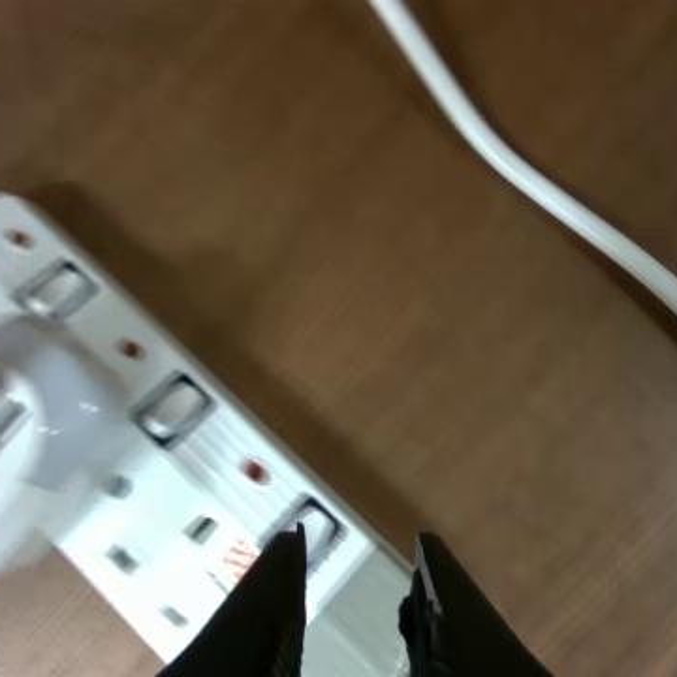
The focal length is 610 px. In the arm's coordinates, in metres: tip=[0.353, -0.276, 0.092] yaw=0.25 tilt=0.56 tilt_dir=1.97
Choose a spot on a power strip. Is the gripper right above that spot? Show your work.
Power strip: at (115, 463)
Spot straight below the gripper: (389, 484)
Error right in the image ≈ -0.077 m
Error up in the image ≈ 0.008 m
Image right, in the arm's axes = (cos(yaw), sin(yaw)) = (cos(0.25), sin(0.25)) = (0.969, 0.247)
Image up, in the arm's axes = (-sin(yaw), cos(yaw)) = (-0.247, 0.969)
Move = error right · image right + error up · image up = -0.077 · (0.969, 0.247) + 0.008 · (-0.247, 0.969) = (-0.077, -0.011) m
New position = tip + move = (0.353, -0.276) + (-0.077, -0.011) = (0.276, -0.287) m
Length of the move = √((-0.077)² + (-0.011)²) = 0.078 m
Lined up (within 0.02 m)? 0.078 ≥ 0.02, so no
